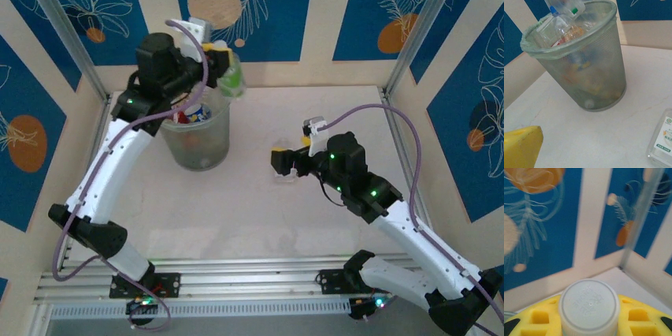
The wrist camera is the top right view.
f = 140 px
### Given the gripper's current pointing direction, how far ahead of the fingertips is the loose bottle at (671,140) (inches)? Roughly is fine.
~6 in

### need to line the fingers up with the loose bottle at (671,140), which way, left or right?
right

